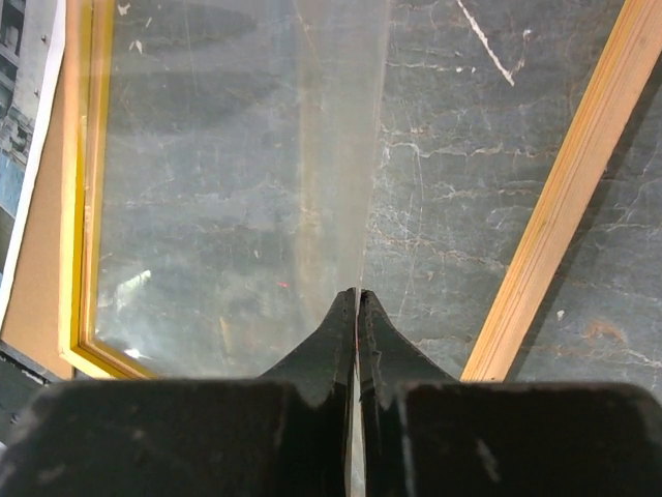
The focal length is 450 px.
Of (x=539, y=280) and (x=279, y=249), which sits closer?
(x=539, y=280)

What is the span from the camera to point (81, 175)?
0.35 meters

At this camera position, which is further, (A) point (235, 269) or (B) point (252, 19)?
(A) point (235, 269)

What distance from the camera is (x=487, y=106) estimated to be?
22.1 cm

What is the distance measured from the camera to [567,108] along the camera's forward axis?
0.675ft

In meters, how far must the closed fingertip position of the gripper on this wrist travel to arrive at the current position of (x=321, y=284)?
0.14

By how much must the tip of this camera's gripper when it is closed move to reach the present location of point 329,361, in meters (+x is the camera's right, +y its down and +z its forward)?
(-0.009, 0.004, -0.063)

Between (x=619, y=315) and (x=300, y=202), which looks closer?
(x=619, y=315)

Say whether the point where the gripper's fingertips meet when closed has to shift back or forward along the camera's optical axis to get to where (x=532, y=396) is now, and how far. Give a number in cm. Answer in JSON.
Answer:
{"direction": "back", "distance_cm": 11.7}

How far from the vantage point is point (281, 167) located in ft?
0.92

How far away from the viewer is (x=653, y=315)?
21.1 centimetres

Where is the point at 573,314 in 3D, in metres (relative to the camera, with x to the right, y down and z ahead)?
(0.128, 0.035, 0.227)

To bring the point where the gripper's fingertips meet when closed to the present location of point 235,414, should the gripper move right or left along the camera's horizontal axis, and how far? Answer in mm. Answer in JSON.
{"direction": "left", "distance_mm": 16}

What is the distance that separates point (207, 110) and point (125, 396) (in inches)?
11.29

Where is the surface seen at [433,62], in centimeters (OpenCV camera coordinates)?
(5.3, -9.6, 22.8)

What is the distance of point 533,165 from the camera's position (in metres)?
0.22

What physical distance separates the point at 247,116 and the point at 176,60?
0.207ft

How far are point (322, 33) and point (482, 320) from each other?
0.18 metres

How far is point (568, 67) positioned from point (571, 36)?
0.01 meters

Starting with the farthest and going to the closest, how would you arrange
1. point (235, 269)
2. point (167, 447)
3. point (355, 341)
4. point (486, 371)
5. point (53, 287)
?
point (53, 287) → point (235, 269) → point (486, 371) → point (355, 341) → point (167, 447)

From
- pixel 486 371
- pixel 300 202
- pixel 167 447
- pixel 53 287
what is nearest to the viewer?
pixel 167 447

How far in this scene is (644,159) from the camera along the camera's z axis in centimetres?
19.7

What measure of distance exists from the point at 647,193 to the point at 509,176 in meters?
0.06

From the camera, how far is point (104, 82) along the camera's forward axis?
1.067ft

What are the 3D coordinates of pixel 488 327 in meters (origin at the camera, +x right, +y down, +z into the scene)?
(0.089, 0.045, 0.246)

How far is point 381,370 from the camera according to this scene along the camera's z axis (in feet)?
0.26

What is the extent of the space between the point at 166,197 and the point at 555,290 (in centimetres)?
26.4
